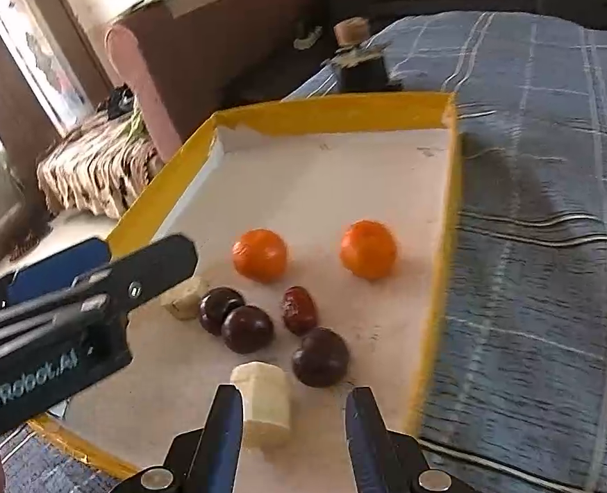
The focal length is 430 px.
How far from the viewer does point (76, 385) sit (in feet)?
0.290

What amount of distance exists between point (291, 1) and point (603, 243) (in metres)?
1.615

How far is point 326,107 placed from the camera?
1.186 feet

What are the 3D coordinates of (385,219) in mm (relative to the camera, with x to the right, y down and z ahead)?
(55, -18, 283)

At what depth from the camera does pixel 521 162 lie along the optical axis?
0.272m

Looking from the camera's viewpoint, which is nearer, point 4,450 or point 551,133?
point 4,450

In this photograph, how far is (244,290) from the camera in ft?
0.883

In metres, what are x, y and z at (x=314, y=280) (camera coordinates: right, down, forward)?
(0.007, 0.020, 0.259)

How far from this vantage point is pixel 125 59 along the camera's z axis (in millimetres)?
1174

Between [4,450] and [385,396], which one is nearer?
[385,396]

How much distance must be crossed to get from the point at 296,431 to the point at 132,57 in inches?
50.75

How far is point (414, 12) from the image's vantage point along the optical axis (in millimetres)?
1337

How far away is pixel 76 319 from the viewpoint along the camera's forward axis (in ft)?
0.294

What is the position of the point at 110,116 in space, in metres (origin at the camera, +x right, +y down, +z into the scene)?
(-1.129, -0.793, 2.267)

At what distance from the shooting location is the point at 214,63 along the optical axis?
131.3 cm

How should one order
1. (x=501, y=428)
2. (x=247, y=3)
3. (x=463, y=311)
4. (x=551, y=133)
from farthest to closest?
(x=247, y=3) > (x=551, y=133) > (x=463, y=311) > (x=501, y=428)

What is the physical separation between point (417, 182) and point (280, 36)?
4.621 feet

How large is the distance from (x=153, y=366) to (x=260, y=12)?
1481 mm

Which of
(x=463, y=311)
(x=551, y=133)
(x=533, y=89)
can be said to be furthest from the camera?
(x=533, y=89)

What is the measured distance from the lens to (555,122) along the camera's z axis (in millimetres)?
314

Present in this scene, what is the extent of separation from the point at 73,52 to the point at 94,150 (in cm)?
136.4

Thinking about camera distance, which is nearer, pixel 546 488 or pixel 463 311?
pixel 546 488

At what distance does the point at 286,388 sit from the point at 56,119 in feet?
10.415
